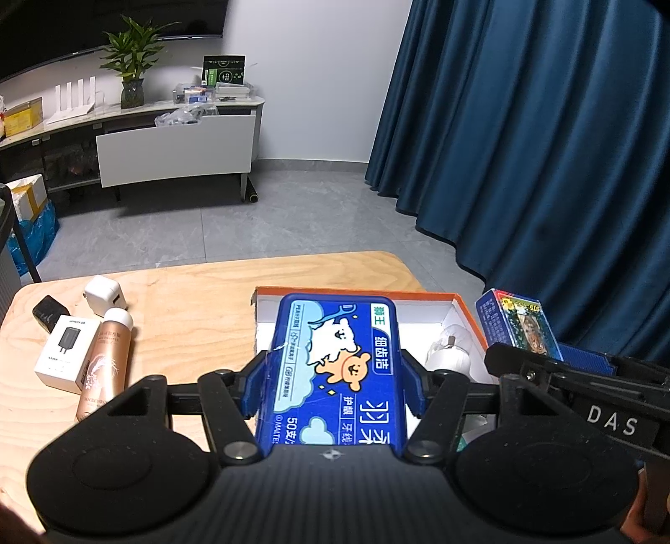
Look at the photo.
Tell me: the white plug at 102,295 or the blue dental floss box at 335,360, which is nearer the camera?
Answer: The blue dental floss box
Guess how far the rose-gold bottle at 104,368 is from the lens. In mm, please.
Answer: 214 millimeters
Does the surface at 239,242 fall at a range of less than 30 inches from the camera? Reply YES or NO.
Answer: NO
